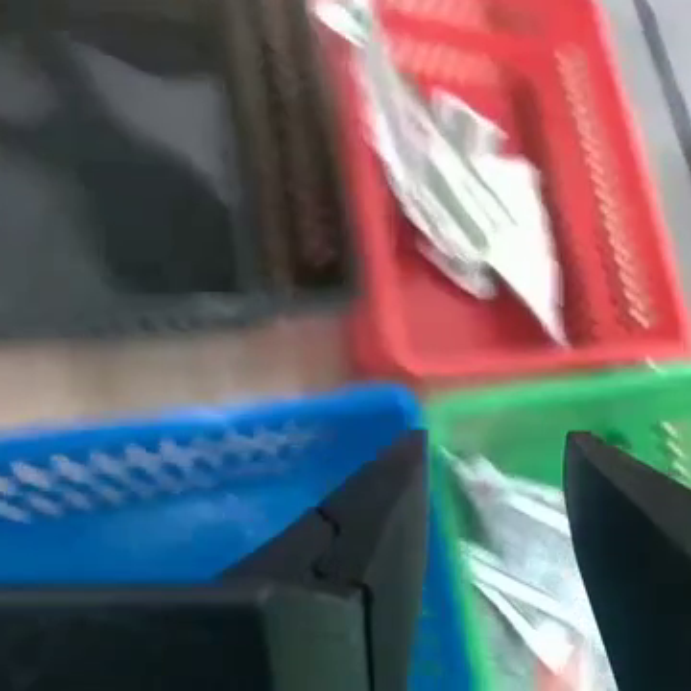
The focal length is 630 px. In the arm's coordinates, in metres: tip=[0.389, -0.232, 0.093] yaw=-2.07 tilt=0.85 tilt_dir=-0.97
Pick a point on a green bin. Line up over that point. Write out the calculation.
Green bin: at (667, 415)
Spot straight below the gripper: (320, 511)
Offset right in the image ≈ 0.111 m
Offset up in the image ≈ 0.035 m
Image right, in the arm's axes = (cos(yaw), sin(yaw)) = (cos(-2.07), sin(-2.07)) = (-0.479, -0.878)
Image up, in the arm's axes = (-sin(yaw), cos(yaw)) = (0.878, -0.479)
Move = offset right × image right + offset up × image up = 0.111 × (-0.479, -0.878) + 0.035 × (0.878, -0.479) = (-0.022, -0.114) m
Target = tip + move = (0.389, -0.232) + (-0.022, -0.114) = (0.367, -0.346) m
Length of the move = √((-0.022)² + (-0.114)²) = 0.116 m
Already lined up (within 0.02 m)? 0.116 ≥ 0.02, so no
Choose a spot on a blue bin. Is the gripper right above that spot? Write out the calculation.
Blue bin: at (112, 501)
Spot straight below the gripper: (320, 511)
Offset right in the image ≈ -0.059 m
Offset up in the image ≈ -0.002 m
Image right, in the arm's axes = (cos(yaw), sin(yaw)) = (cos(-2.07), sin(-2.07)) = (-0.479, -0.878)
Image up, in the arm's axes = (-sin(yaw), cos(yaw)) = (0.878, -0.479)
Move = offset right × image right + offset up × image up = -0.059 × (-0.479, -0.878) + (-0.002) × (0.878, -0.479) = (0.027, 0.053) m
Target = tip + move = (0.389, -0.232) + (0.027, 0.053) = (0.416, -0.179) m
Length of the move = √(0.027² + 0.053²) = 0.059 m
Lined up (within 0.02 m)? 0.059 ≥ 0.02, so no
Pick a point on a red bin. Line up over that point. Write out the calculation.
Red bin: at (467, 183)
Spot straight below the gripper: (320, 511)
Offset right in the image ≈ 0.043 m
Offset up in the image ≈ 0.122 m
Image right, in the arm's axes = (cos(yaw), sin(yaw)) = (cos(-2.07), sin(-2.07)) = (-0.479, -0.878)
Image up, in the arm's axes = (-sin(yaw), cos(yaw)) = (0.878, -0.479)
Move = offset right × image right + offset up × image up = 0.043 × (-0.479, -0.878) + 0.122 × (0.878, -0.479) = (0.087, -0.096) m
Target = tip + move = (0.389, -0.232) + (0.087, -0.096) = (0.476, -0.328) m
Length of the move = √(0.087² + (-0.096)²) = 0.130 m
Already lined up (within 0.02 m)? 0.130 ≥ 0.02, so no
